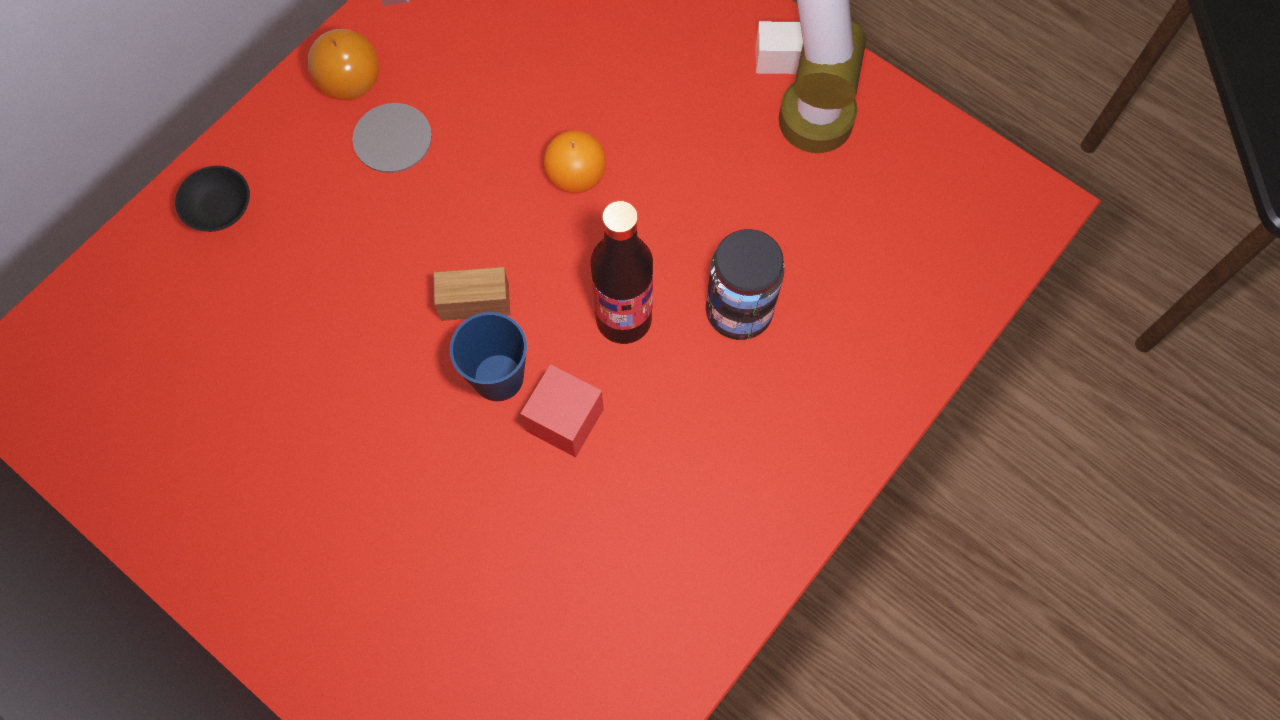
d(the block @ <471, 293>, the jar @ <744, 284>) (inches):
11.3
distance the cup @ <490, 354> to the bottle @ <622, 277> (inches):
8.0
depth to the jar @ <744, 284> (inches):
44.3
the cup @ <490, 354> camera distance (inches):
48.3
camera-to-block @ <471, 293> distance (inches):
47.7
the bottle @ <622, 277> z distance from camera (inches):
43.2
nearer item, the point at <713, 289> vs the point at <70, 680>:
point at <70, 680>
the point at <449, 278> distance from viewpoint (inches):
48.0
